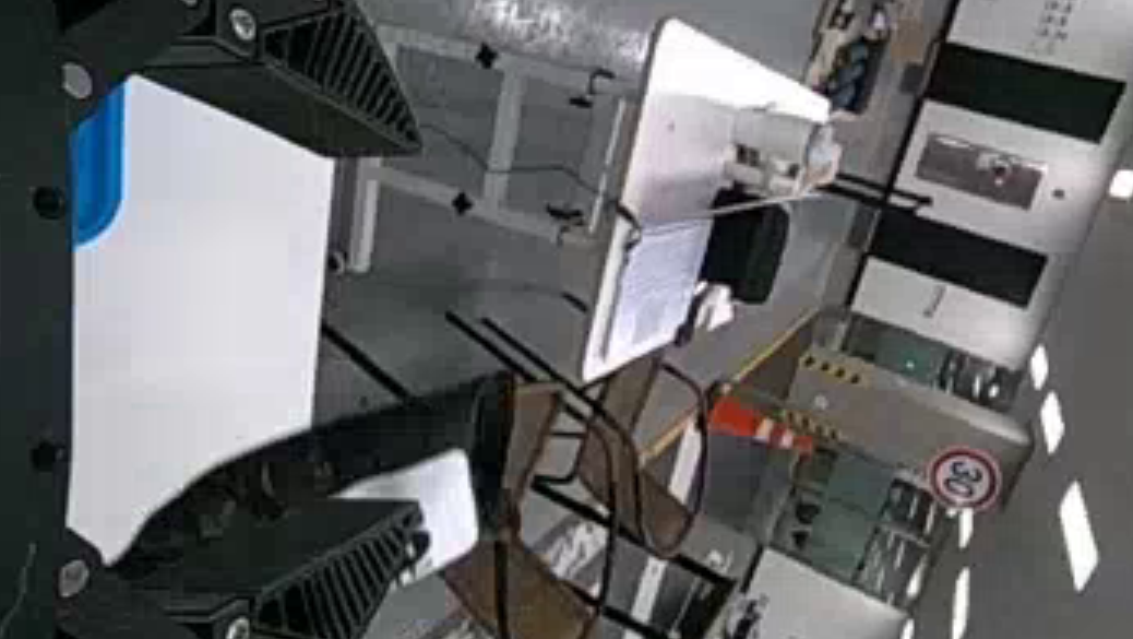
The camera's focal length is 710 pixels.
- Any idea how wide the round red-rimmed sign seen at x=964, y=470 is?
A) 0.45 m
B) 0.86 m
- A)
